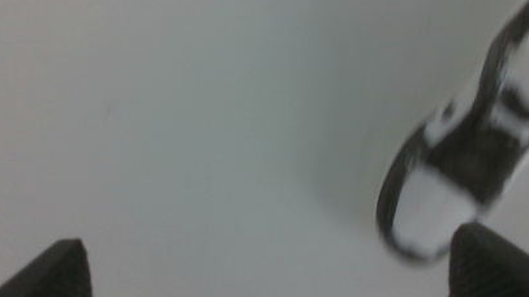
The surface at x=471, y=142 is 5.2 centimetres above the work surface.
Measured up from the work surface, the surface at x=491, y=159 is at 5.2 centimetres.
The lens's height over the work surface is 34.7 centimetres.
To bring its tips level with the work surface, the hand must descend 22.7 centimetres.
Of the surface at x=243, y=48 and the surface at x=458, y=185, the surface at x=458, y=185 is higher.
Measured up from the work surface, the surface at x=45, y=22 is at 0.0 centimetres.
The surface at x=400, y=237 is 3.5 centimetres above the work surface.
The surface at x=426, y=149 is 4.6 centimetres above the work surface.
